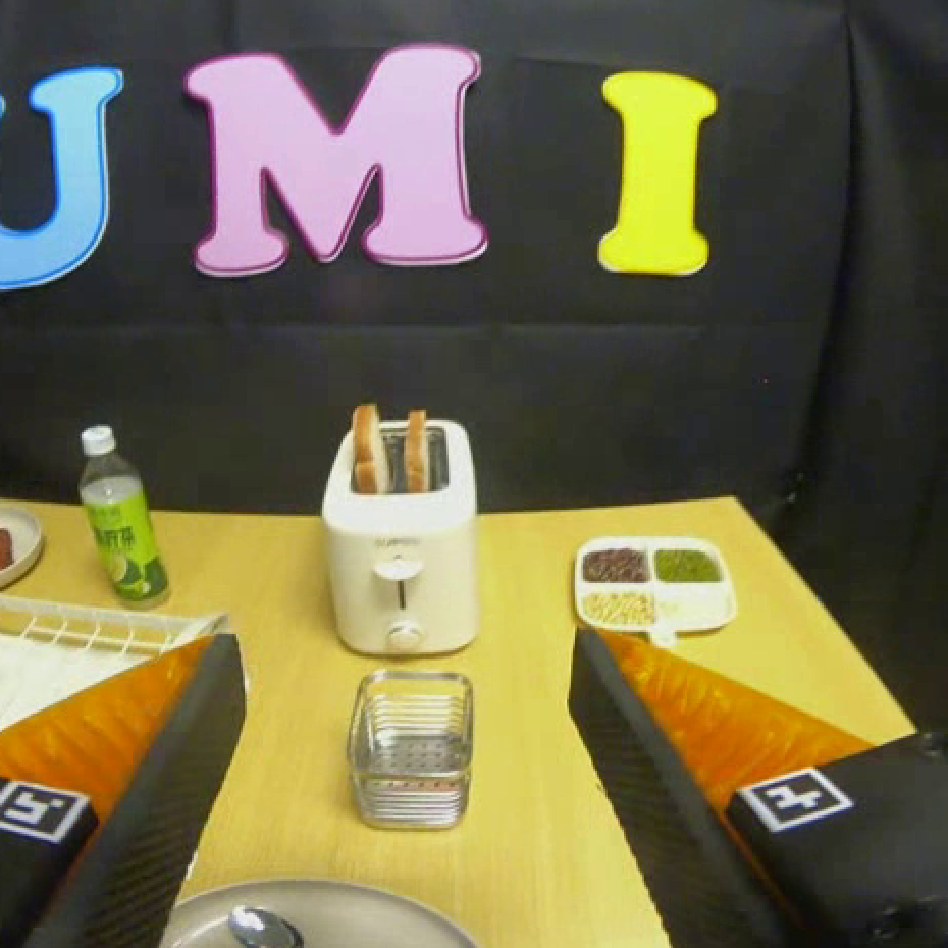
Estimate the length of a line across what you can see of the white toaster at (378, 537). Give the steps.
Real span ≈ 11.3 cm
Endpoints: (327, 539), (474, 536)
Apparent span = √((474 - 327)² + (539 - 536)²) = 147 px
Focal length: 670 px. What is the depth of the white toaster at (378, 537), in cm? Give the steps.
Distance from the camera = focal length × real span / apparent span = 670 × 11.3 / 147 = 51.5 cm
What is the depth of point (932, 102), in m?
0.603
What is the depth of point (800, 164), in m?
0.756
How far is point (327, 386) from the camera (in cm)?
83.6
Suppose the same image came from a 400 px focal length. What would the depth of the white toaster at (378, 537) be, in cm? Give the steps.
Distance from the camera = focal length × real span / apparent span = 400 × 11.3 / 147 = 30.7 cm
